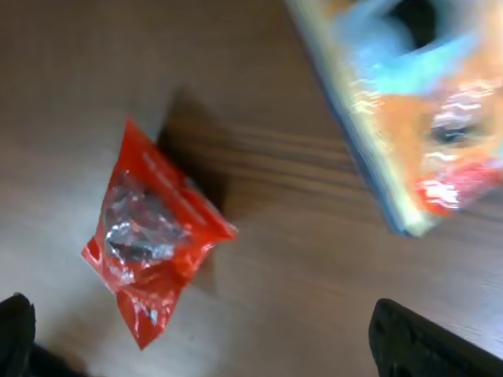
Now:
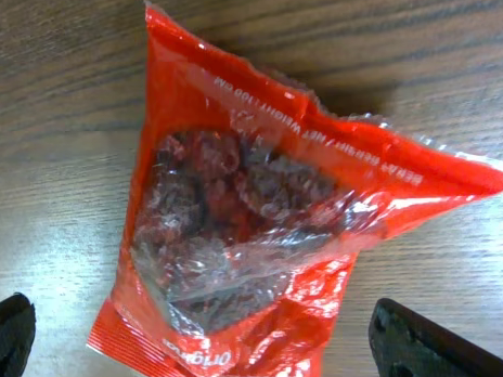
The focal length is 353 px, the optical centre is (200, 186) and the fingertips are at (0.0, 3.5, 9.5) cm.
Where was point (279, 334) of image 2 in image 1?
[159, 275]
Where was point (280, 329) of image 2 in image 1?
[160, 273]
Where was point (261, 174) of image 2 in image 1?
[147, 200]
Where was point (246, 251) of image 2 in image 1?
[140, 229]
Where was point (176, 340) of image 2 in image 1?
[110, 260]
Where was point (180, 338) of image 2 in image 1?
[111, 259]
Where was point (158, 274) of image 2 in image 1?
[108, 227]
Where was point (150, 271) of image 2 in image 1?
[106, 225]
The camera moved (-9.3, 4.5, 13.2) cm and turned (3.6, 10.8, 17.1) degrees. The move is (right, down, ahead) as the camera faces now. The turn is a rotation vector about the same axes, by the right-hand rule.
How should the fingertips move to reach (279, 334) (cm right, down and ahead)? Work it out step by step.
Match in image 1: (159, 275)
Lens distortion: small
Without the rotation = (159, 275) rotated by (-3.6, -10.8, -17.1) degrees = (122, 321)
Shift in x = 122 - 279 = -157 px
Pixels from centre = 122 - 200 = -78 px
Depth = (focal length * move right - pixels from centre * move ahead) / shift = (353 * (-9.3) - (-78) * 13.2) / (-157) = (-3282.9 - (-1029.6)) / (-157) = -2253.3 / (-157) = 14.4 cm
Right of the camera = (x - centre x) * depth / focal length = (279 - 200) * 14.4 / 353 = 3.2 cm
Down from the camera = (y - centre y) * depth / focal length = (334 - 186) * 14.4 / 353 = 6.0 cm
Offset = (right, down, depth) - fingertips = (3.2, 6.0, 14.4) - (0.0, 3.5, 9.5) = (3.2, 2.5, 4.9) cm
Between the fingers? no
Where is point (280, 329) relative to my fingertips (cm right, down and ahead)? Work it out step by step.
Match in image 1: (160, 273)
Lens distortion: small
Without the rotation = (160, 273) rotated by (-3.6, -10.8, -17.1) degrees = (123, 319)
Shift in x = 123 - 280 = -157 px
Pixels from centre = 123 - 200 = -77 px
Depth = (focal length * move right - pixels from centre * move ahead) / shift = (353 * (-9.3) - (-77) * 13.2) / (-157) = (-3282.9 - (-1016.4)) / (-157) = -2266.5 / (-157) = 14.4 cm
Right of the camera = (x - centre x) * depth / focal length = (280 - 200) * 14.4 / 353 = 3.3 cm
Down from the camera = (y - centre y) * depth / focal length = (329 - 186) * 14.4 / 353 = 5.8 cm
Offset = (right, down, depth) - fingertips = (3.3, 5.8, 14.4) - (0.0, 3.5, 9.5) = (3.3, 2.3, 4.9) cm
Between the fingers? no
